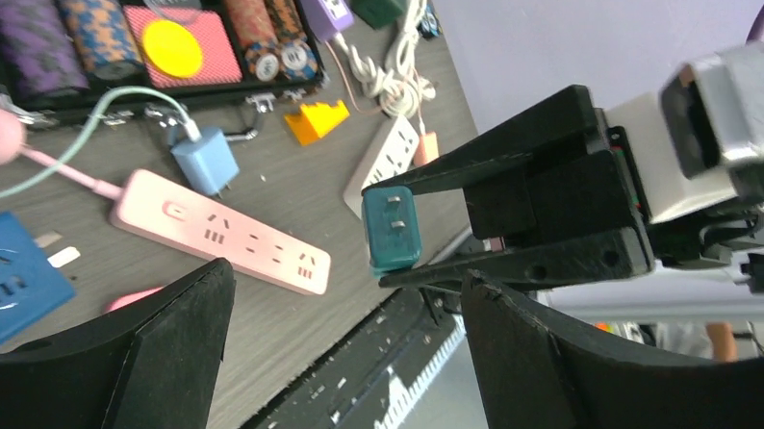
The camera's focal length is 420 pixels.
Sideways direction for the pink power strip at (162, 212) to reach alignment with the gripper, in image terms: right.
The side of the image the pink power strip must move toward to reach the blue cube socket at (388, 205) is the right.
